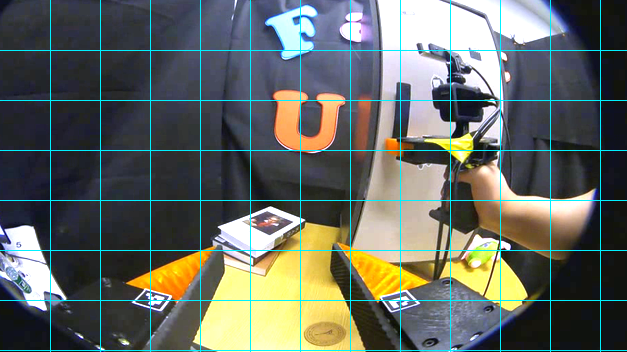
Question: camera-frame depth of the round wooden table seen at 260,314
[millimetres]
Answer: 411 mm

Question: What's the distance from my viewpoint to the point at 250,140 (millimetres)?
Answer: 928 mm

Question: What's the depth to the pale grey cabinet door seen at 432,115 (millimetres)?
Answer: 407 mm

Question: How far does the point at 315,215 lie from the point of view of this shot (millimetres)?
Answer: 970 mm

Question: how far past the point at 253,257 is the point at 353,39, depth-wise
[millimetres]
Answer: 240 mm

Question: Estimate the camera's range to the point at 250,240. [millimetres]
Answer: 553 mm

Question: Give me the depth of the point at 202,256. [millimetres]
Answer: 126 mm

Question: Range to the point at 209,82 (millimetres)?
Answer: 753 mm

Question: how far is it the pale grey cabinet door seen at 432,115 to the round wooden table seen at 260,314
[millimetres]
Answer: 638 mm

